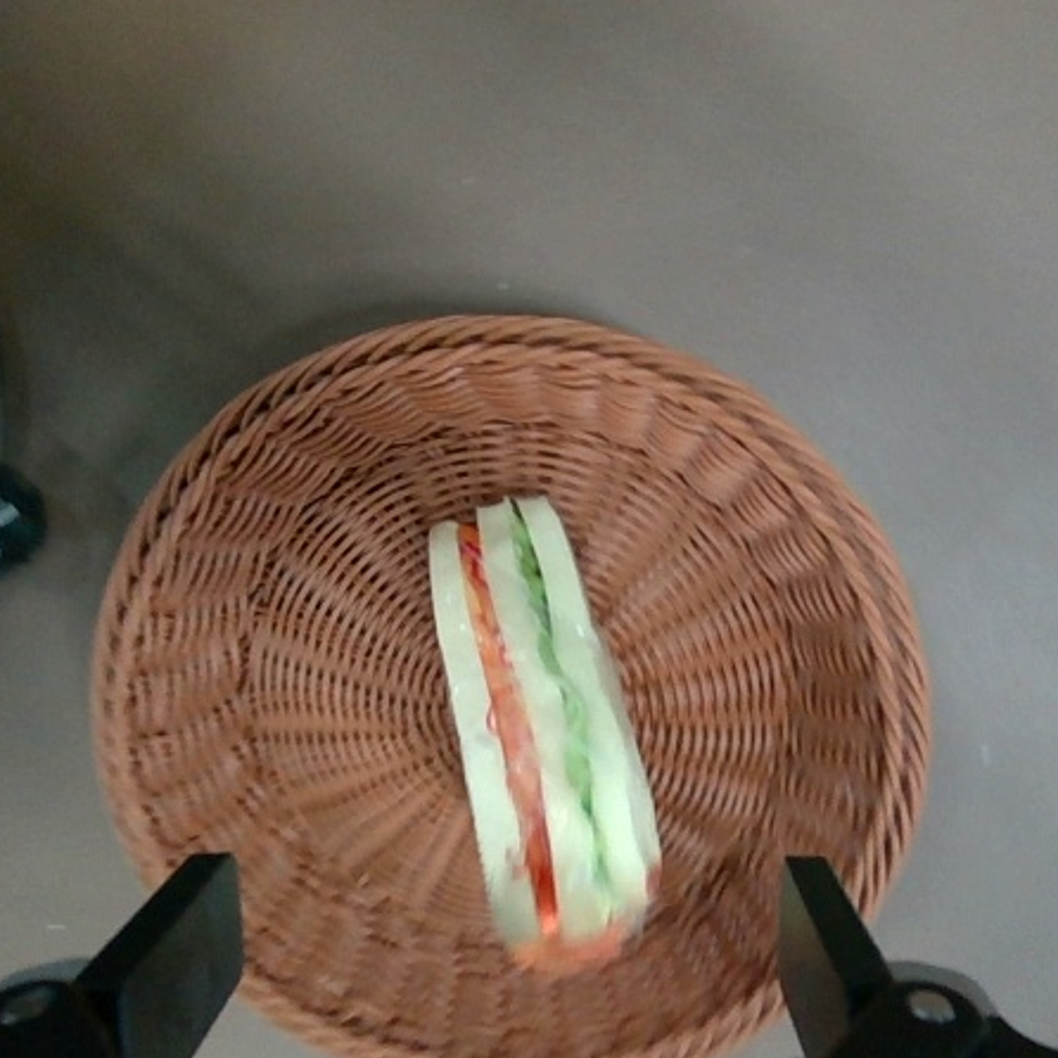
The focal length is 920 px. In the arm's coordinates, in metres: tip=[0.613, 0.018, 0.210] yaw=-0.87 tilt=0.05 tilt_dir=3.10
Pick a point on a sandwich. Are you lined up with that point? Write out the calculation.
Sandwich: pixel (539, 731)
Going straight down, the gripper lands at: (558, 659)
Gap right in the image ≈ -0.004 m
Gap up in the image ≈ -0.017 m
Image right, in the arm's axes = (cos(yaw), sin(yaw)) = (cos(-0.87), sin(-0.87)) = (0.645, -0.764)
Image up, in the arm's axes = (-sin(yaw), cos(yaw)) = (0.764, 0.645)
Move = gap right × image right + gap up × image up = -0.004 × (0.645, -0.764) + (-0.017) × (0.764, 0.645) = (-0.016, -0.008) m
New position = tip + move = (0.613, 0.018) + (-0.016, -0.008) = (0.597, 0.010) m
Distance to move = √((-0.016)² + (-0.008)²) = 0.018 m
Lined up (within 0.02 m)? 0.018 < 0.02, so yes
